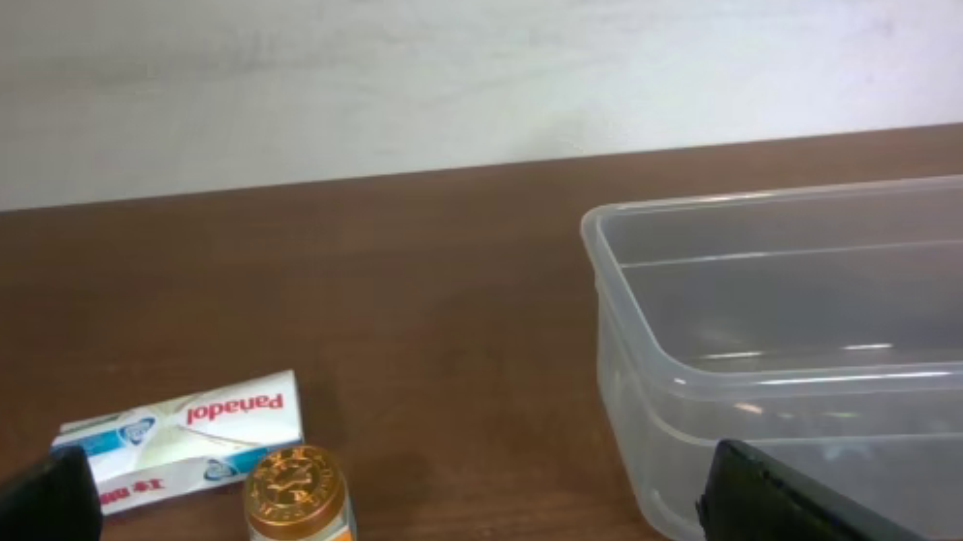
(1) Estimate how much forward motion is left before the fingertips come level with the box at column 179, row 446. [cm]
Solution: 15.5
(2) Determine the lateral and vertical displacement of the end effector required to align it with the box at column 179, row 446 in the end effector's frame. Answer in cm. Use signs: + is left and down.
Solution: [+10.8, +14.0]
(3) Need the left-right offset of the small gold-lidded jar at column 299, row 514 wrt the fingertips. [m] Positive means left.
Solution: +0.040
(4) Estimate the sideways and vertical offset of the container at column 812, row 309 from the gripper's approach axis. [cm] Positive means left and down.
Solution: [-21.1, +9.6]
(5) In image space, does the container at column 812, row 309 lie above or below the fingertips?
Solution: above
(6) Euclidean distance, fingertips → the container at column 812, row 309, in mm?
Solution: 312
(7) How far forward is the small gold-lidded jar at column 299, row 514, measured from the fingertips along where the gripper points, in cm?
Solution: 9.7
